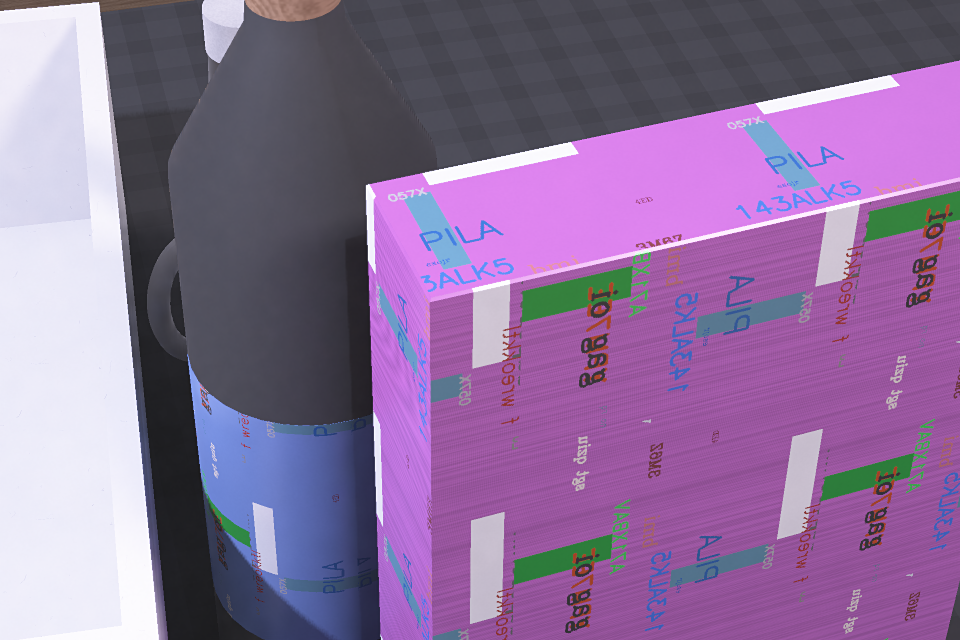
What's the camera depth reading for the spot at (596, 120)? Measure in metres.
1.088m.
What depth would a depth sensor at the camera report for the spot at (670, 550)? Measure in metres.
0.652m.
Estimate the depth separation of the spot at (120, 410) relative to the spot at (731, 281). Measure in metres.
0.149m.
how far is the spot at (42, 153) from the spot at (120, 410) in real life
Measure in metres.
0.286m.
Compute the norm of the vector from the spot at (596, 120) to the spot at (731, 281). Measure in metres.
0.513m.
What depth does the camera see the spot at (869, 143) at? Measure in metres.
0.605m.
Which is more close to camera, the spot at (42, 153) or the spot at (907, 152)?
The spot at (907, 152).
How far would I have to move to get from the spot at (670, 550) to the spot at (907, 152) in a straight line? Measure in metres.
0.150m.
